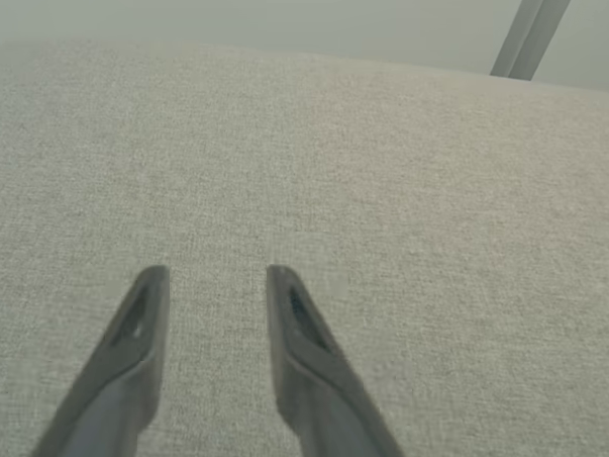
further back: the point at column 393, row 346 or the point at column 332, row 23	point at column 332, row 23
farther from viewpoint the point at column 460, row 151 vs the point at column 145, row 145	point at column 460, row 151
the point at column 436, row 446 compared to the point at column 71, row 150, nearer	point at column 436, row 446
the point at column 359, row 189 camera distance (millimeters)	287
